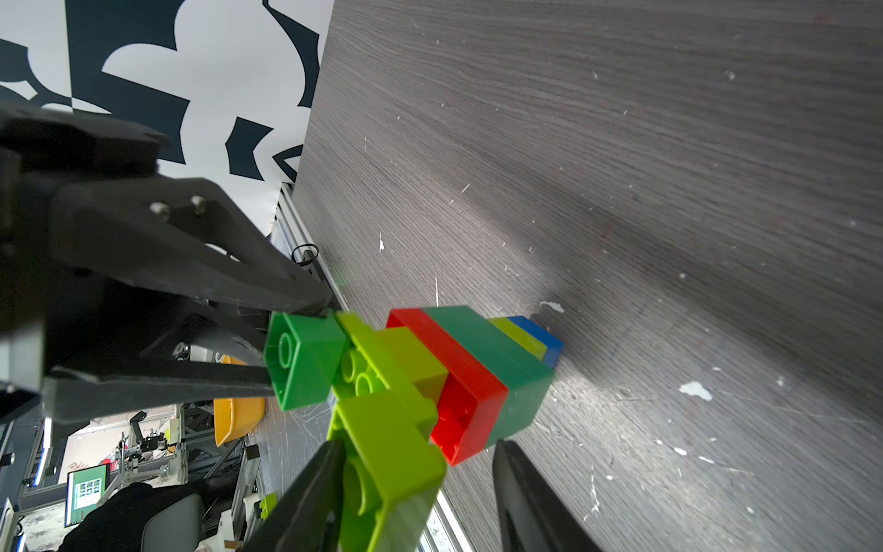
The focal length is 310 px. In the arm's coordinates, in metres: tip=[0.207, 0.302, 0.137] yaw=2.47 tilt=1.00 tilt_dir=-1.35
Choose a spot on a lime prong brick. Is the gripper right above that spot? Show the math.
Lime prong brick: at (387, 459)
Going straight down, the gripper lands at: (427, 455)
Gap right in the picture ≈ 0.006 m (measured in the arm's xy plane; from this camera angle, the point appears left of the landing spot)
Gap up in the picture ≈ 0.006 m
Picture right, in the arm's axes = (cos(yaw), sin(yaw)) = (cos(2.47), sin(2.47)) = (-0.783, 0.622)
Picture up, in the arm's axes = (-sin(yaw), cos(yaw)) = (-0.622, -0.783)
Move = gap right × picture right + gap up × picture up = 0.006 × (-0.783, 0.622) + 0.006 × (-0.622, -0.783) = (-0.008, -0.001) m
New position = tip + move = (0.207, 0.302) + (-0.008, -0.001) = (0.199, 0.301) m
Length of the move = √((-0.008)² + (-0.001)²) = 0.008 m
Lined up (within 0.02 m)? 0.008 < 0.02, so yes
